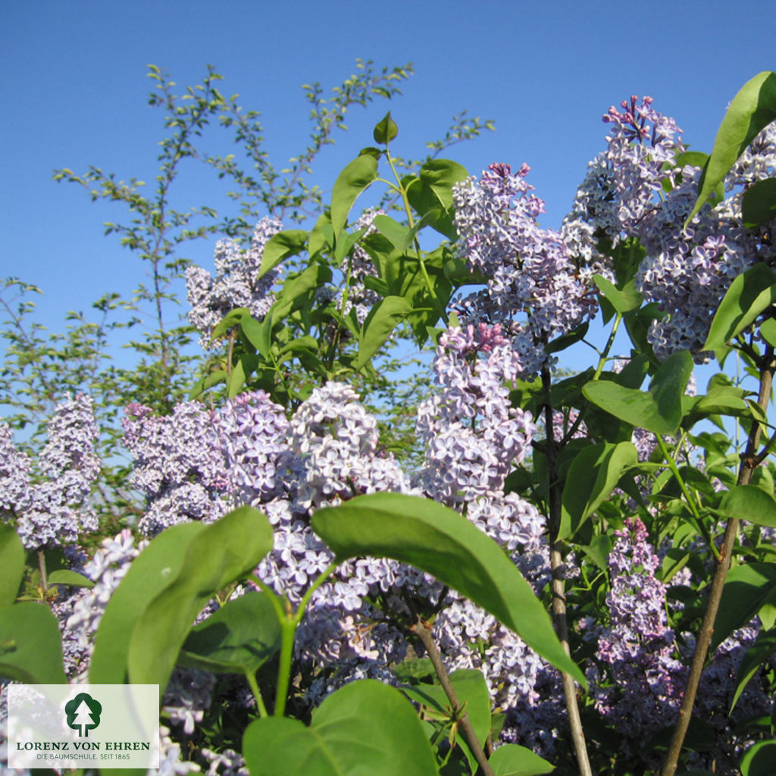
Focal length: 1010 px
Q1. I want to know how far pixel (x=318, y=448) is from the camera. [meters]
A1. 0.384 meters

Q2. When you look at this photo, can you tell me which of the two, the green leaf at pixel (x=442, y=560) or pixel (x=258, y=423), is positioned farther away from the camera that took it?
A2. pixel (x=258, y=423)

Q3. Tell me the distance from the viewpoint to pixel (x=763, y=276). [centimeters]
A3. 41.8 centimeters

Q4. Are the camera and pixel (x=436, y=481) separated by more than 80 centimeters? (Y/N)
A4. N

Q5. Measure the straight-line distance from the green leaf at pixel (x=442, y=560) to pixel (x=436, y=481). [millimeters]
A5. 109 millimeters

